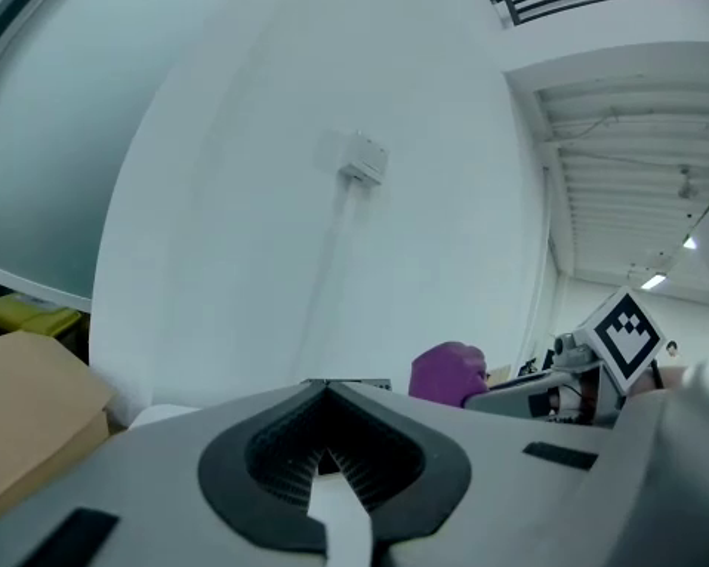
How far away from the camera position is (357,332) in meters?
0.48

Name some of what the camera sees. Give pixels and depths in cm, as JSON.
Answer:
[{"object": "cloth", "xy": [449, 373], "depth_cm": 21.3}]

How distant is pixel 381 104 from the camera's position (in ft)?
1.42

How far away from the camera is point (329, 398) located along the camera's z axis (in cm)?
9.9

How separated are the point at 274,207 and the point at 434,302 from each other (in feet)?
1.64

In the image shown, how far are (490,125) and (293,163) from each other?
960 millimetres

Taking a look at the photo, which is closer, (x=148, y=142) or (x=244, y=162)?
(x=148, y=142)

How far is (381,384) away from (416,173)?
1.593 feet

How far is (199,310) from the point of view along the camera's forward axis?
0.28 m

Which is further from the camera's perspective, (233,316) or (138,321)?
(233,316)

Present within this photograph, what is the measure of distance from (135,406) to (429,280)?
68.9cm

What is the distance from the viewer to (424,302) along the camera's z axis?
0.61 m

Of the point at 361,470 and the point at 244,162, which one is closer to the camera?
the point at 361,470

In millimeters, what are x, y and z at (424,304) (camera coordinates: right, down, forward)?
(191, 56, 607)

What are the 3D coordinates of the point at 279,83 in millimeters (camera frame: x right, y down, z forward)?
(-120, -351, 295)

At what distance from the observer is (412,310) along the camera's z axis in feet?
1.90

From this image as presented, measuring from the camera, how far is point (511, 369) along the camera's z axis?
136.1cm

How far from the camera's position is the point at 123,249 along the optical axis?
7.63 inches
